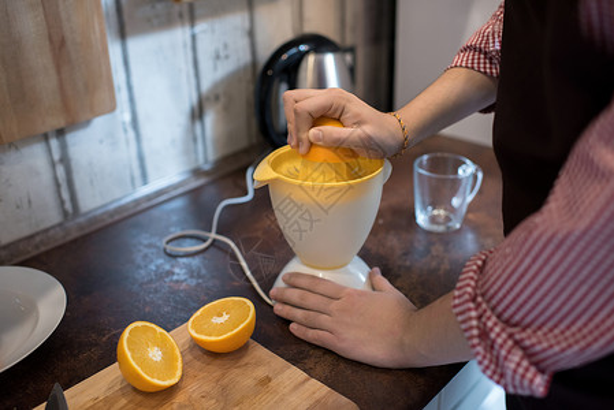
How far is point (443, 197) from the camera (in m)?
1.064
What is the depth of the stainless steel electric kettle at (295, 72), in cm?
122.3
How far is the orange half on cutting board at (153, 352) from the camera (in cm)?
68.9
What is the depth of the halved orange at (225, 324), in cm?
73.8
